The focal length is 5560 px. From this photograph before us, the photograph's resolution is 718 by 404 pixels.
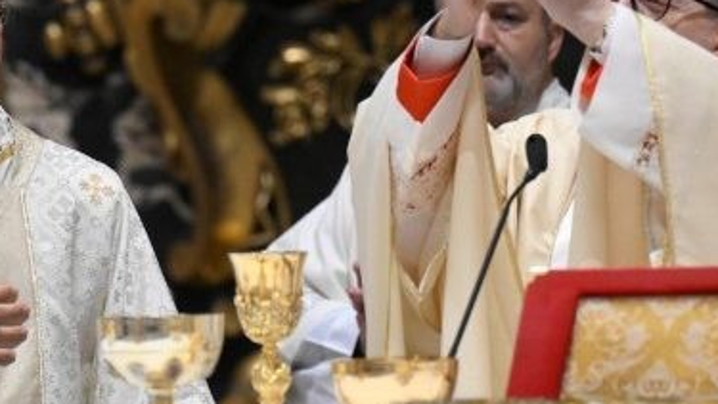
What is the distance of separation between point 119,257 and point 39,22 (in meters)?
4.55

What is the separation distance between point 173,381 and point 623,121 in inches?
60.2

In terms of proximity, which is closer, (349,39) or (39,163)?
(39,163)

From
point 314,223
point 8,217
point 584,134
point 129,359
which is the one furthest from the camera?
point 314,223

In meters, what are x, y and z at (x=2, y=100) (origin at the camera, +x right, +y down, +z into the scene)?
(-0.92, -0.26, 14.31)

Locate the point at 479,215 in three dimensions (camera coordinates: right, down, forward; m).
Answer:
(0.17, 0.02, 7.97)

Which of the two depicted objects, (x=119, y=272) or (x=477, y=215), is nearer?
(x=477, y=215)

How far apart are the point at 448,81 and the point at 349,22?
6.61m

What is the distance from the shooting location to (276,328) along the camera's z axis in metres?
6.72

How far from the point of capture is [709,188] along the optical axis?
7578 mm

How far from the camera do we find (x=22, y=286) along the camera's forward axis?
31.8ft

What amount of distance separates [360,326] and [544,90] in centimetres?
69

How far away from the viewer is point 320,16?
47.9 feet

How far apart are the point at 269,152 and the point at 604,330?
8687 mm

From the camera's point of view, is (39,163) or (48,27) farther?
(48,27)

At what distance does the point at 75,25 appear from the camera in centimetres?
1430

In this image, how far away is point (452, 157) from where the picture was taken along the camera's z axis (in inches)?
318

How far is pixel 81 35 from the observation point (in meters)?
14.3

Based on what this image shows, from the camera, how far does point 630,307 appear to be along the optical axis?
587 cm

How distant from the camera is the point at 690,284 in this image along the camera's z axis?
19.2ft

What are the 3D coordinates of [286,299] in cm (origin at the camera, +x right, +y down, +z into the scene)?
(-9, 12, 673)

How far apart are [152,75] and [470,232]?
6.42 m

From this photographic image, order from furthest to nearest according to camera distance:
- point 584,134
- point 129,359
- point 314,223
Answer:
1. point 314,223
2. point 584,134
3. point 129,359
